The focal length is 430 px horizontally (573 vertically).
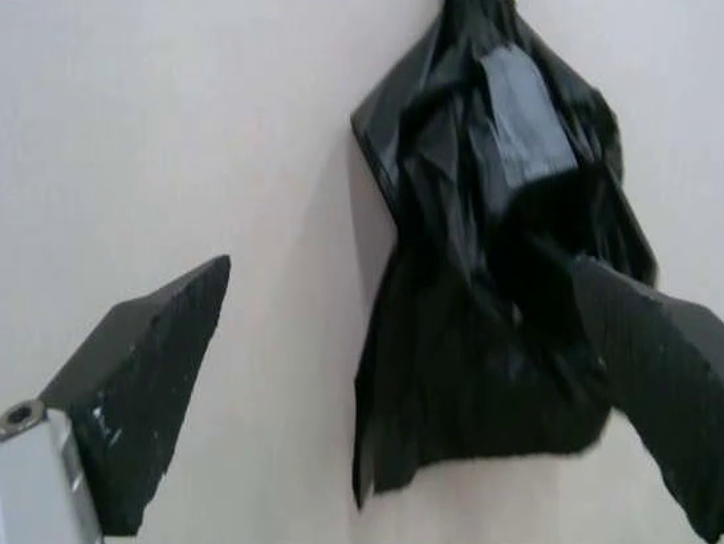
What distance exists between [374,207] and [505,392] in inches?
7.05

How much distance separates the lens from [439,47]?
36.6 cm

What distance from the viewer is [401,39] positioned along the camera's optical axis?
1.220 ft

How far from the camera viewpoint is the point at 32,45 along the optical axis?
0.930ft

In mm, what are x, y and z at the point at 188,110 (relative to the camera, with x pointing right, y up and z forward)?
(-130, 91, 324)

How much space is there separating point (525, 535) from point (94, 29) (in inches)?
24.08

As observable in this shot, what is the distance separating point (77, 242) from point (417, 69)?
0.281 metres

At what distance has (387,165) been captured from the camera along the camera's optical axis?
0.347m

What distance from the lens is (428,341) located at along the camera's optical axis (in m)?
0.368

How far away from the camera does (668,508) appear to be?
0.655 m

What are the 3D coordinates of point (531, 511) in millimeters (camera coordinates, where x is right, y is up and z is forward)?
(219, -232, 553)

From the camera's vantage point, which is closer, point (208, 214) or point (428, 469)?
point (208, 214)

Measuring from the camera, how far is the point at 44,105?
29.3cm

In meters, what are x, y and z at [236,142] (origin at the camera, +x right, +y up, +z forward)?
(-0.099, 0.077, 0.341)

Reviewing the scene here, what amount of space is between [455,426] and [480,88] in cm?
23.6

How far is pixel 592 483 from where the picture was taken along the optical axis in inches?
22.95

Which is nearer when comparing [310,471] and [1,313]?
[1,313]

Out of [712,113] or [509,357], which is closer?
[509,357]

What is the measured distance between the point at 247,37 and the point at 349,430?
0.935 feet

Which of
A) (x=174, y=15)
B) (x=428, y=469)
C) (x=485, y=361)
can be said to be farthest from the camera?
(x=428, y=469)

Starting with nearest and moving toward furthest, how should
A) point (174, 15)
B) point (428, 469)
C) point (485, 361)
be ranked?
point (174, 15) < point (485, 361) < point (428, 469)

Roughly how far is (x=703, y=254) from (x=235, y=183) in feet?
1.980

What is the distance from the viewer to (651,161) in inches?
19.88
